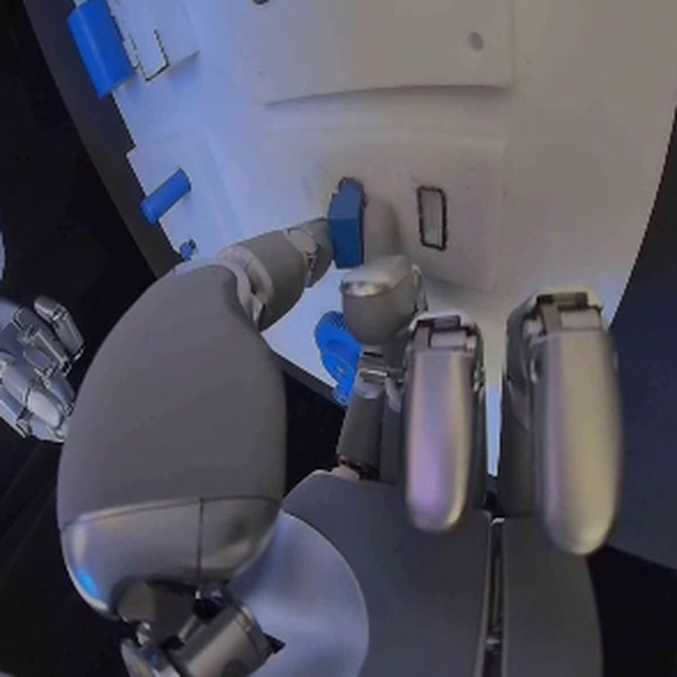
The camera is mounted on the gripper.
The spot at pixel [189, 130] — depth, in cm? 17.1 cm
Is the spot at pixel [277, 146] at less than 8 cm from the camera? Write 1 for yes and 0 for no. 0
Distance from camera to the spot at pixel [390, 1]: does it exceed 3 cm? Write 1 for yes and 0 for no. 1
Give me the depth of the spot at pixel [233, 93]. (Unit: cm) 13.5 cm
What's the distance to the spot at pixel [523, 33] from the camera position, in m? 0.061 m
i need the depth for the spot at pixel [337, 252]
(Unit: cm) 12.8 cm
